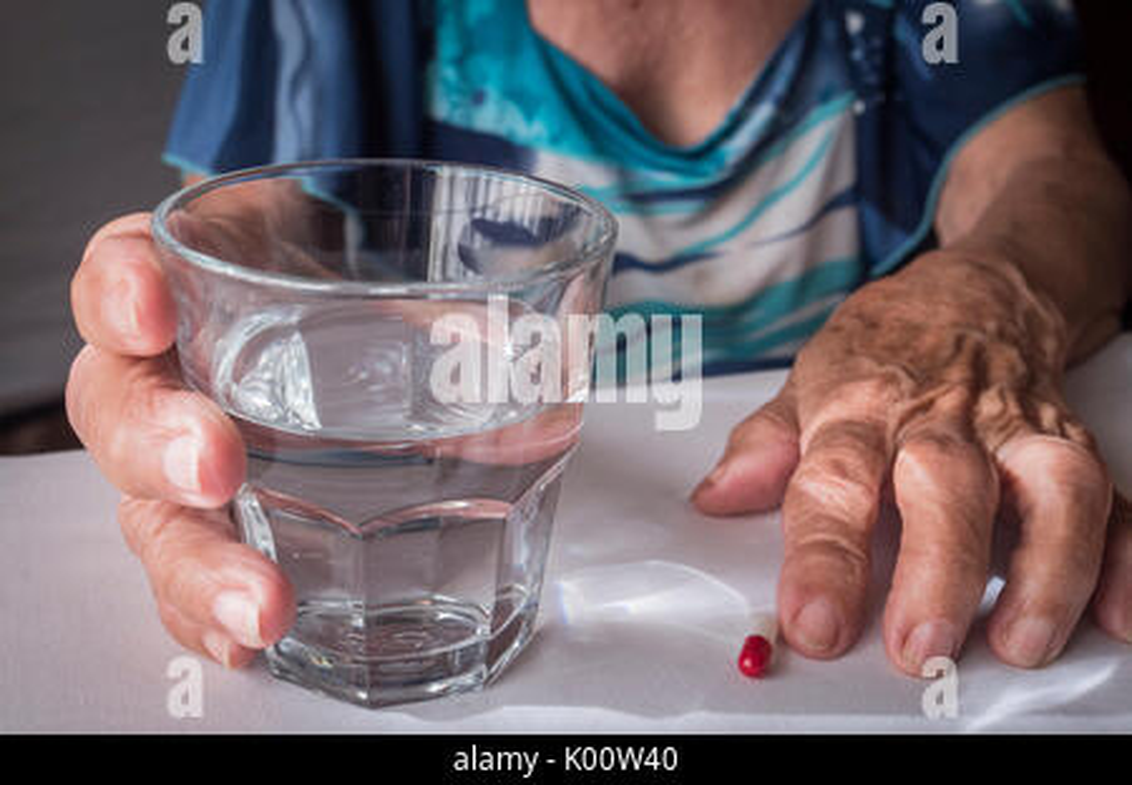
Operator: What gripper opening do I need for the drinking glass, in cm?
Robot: approx. 7.4 centimeters
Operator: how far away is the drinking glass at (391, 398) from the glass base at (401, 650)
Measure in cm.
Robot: approx. 4.8 centimeters
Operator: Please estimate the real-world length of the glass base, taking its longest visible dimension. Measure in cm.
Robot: approx. 5.0 centimeters
